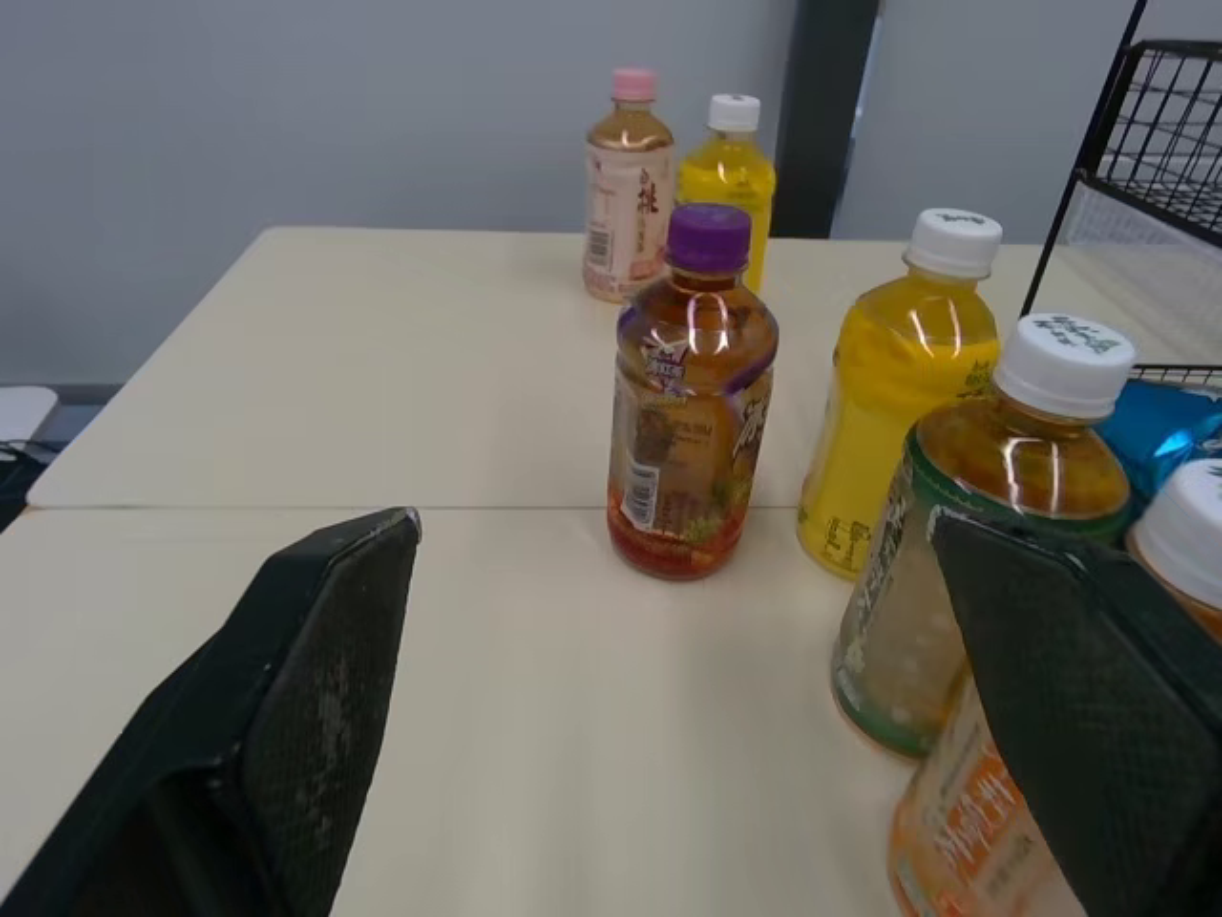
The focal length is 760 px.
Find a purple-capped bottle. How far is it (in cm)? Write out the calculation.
Pixel: (697, 335)
Edges: (616, 386), (768, 396)
Apparent size = √((768 - 616)² + (396 - 386)²) = 152 px
True size ≈ 5.8 cm
Depth = focal length · true size / apparent size = 760 · 5.8 / 152 = 29.0 cm
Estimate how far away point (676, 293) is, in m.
0.269
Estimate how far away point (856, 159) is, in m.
0.820
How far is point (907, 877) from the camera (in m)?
0.211
